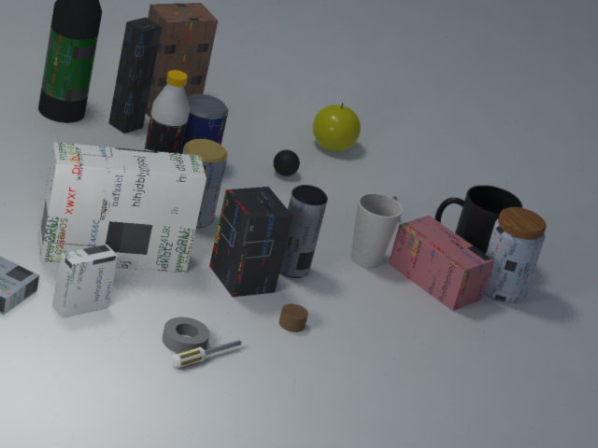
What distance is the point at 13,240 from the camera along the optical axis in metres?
2.651

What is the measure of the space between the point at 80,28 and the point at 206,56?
0.243 meters

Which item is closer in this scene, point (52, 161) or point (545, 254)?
point (52, 161)

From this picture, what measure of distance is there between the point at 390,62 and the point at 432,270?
0.777 metres

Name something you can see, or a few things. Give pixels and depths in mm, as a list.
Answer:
- bottle [169, 116]: 2804 mm

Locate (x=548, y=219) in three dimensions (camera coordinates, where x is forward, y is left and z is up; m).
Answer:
(3.036, -0.410, 0.007)

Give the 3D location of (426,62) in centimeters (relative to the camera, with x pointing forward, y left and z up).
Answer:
(346.2, -23.9, 30.3)

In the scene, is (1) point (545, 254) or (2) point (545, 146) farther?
(2) point (545, 146)

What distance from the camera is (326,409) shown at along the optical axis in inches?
96.82

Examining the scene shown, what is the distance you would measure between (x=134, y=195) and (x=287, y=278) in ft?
0.910

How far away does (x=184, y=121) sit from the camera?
2.823 m

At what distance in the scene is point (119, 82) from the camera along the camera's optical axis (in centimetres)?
296.0

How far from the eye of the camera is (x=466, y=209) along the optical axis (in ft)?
9.218

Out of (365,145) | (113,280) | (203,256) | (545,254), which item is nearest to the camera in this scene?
(113,280)

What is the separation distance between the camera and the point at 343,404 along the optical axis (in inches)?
97.49

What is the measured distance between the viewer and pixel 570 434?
99.49 inches

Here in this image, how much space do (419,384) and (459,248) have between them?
10.93 inches

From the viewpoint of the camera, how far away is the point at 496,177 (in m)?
3.124
